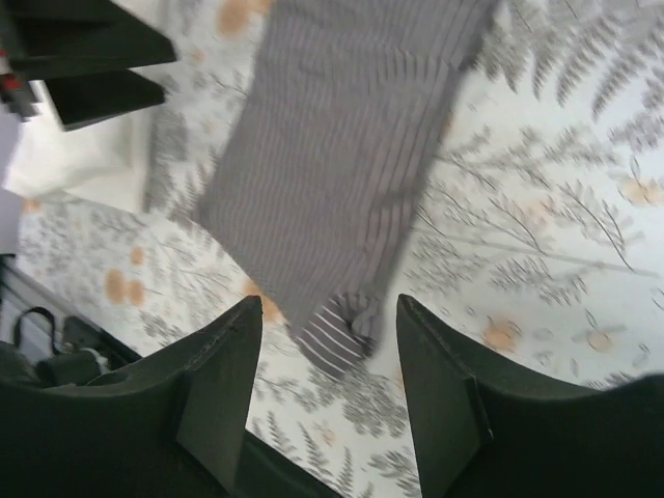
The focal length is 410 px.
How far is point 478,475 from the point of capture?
2.71 inches

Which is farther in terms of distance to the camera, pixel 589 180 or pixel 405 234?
pixel 405 234

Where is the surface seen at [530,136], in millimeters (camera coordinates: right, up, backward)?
(108, 64, -220)

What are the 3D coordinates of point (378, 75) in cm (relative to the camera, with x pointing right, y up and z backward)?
(3.0, 11.8, -26.8)

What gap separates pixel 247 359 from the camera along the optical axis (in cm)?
12.6

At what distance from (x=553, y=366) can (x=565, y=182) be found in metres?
0.098

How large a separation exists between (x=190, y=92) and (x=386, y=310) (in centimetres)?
26.8

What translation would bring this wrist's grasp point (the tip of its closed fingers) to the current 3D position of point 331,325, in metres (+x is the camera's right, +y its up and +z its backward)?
(0.001, -0.032, -0.142)

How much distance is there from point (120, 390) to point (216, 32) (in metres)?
0.363

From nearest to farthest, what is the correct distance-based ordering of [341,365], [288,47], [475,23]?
1. [475,23]
2. [341,365]
3. [288,47]

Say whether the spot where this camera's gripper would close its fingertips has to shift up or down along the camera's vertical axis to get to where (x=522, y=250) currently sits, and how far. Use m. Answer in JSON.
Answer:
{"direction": "up", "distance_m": 0.021}

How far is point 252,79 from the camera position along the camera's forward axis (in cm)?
32.9

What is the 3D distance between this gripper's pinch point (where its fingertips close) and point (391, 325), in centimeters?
12.8

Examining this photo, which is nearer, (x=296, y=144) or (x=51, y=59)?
(x=51, y=59)

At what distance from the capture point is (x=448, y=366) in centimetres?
8.5

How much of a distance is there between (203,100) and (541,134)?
0.911 ft

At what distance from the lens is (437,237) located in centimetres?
25.0

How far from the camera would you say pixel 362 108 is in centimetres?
27.5

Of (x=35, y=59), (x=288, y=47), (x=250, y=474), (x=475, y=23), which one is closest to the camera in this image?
(x=35, y=59)

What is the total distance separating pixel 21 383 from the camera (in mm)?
353

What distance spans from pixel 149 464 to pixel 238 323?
0.054 meters

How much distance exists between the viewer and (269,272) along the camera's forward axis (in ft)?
1.062

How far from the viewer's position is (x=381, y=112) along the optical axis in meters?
0.267

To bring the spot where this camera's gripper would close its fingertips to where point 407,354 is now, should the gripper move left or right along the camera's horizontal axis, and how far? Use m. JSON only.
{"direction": "right", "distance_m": 0.026}

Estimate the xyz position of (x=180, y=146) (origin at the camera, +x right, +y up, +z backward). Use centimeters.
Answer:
(-14.3, 10.0, -38.0)

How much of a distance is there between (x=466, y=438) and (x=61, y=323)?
58.4 cm
